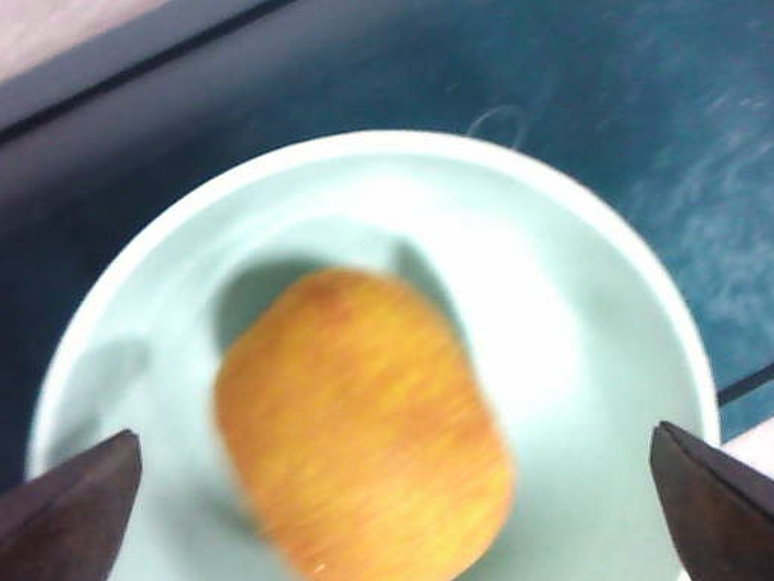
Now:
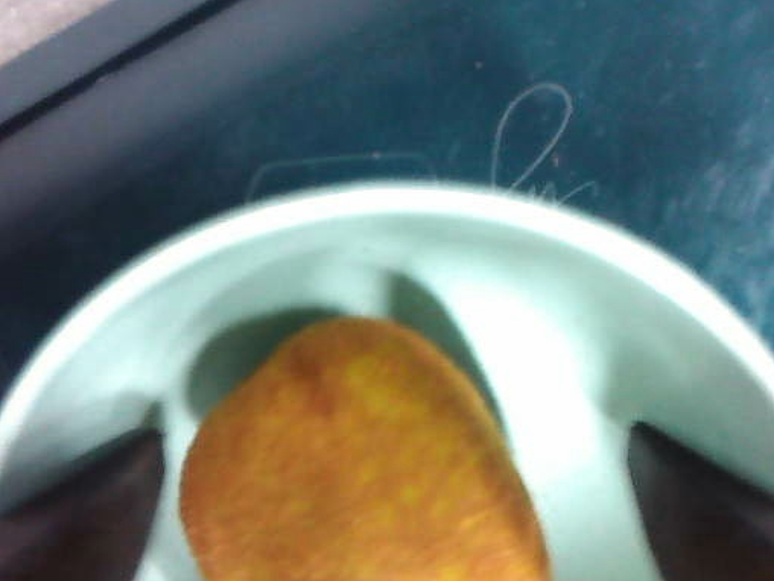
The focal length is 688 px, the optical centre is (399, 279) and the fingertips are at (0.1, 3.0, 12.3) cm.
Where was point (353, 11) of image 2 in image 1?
[346, 36]
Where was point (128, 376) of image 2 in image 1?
[158, 313]
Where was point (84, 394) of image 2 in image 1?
[122, 329]
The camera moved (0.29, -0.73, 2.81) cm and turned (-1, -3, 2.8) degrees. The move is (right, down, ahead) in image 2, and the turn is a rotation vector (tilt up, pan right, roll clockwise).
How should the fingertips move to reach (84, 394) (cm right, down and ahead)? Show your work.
Same point in image 1: (122, 329)
Lens distortion: small
With the camera's turn undone = (122, 329) rotated by (1, 3, -2.8) degrees = (166, 328)
Parallax in x = 166 - 84 = 82 px
Pixels from centre = 166 - 399 = -233 px
Depth = (focal length * move right - pixels from centre * move ahead) / parallax = (688 * 0.29 - (-233) * 2.81) / 82 = (199.52 - (-654.73)) / 82 = 854.25 / 82 = 10.4 cm
Right of the camera = (x - centre x) * depth / focal length = (84 - 399) * 10.4 / 688 = -4.8 cm
Down from the camera = (y - centre y) * depth / focal length = (394 - 279) * 10.4 / 688 = 1.7 cm
From the fingertips = (right, down, depth) - fingertips = (-4.8, 1.7, 10.4) - (0.1, 3.0, 12.3) = (-4.9, -1.3, -1.9) cm
Would closing now pinch that exact spot? no
